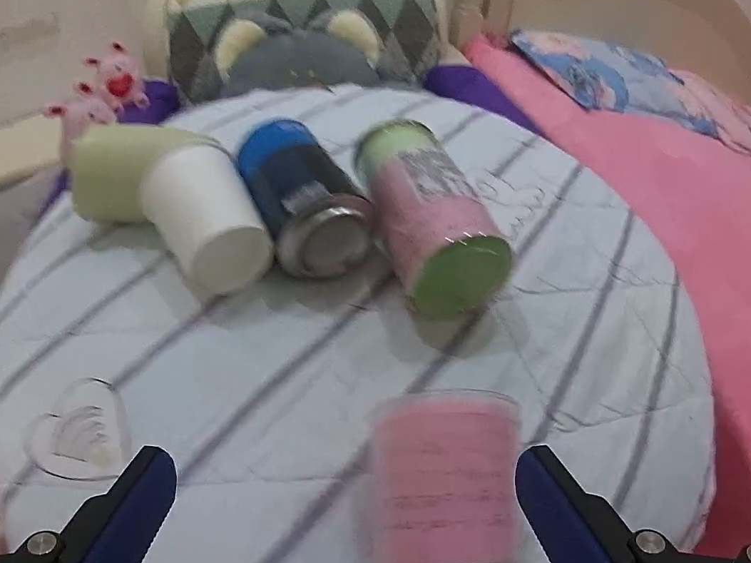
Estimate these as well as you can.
**To head to the dark blue can at x=318, y=219, should the pink cup at x=445, y=451 move down or up in the image?
A: up
B: down**
A

**Against the dark blue can at x=318, y=219, is the pink cup at x=445, y=451 positioned right or left in this shot?
A: right
B: left**
A

**The pink cup at x=445, y=451 is where the white paper cup at x=192, y=193 has to end up. Which way does it move, left or right?
A: right
B: left**
A

**i need to know: does the white paper cup at x=192, y=193 go farther from the camera or closer to the camera when it's moved to the pink cup at x=445, y=451?
A: farther
B: closer**
B

**Is the dark blue can at x=318, y=219 wider than 30mm in width?
A: No
B: Yes**
B

**If the robot picked up the white paper cup at x=192, y=193 and carried it over to the pink cup at x=445, y=451, would it move up or down in the image?
A: down
B: up**
A

**Which way does the pink cup at x=445, y=451 need to move relative to the camera to reach the dark blue can at x=318, y=219, farther or closer?
A: closer
B: farther**
B

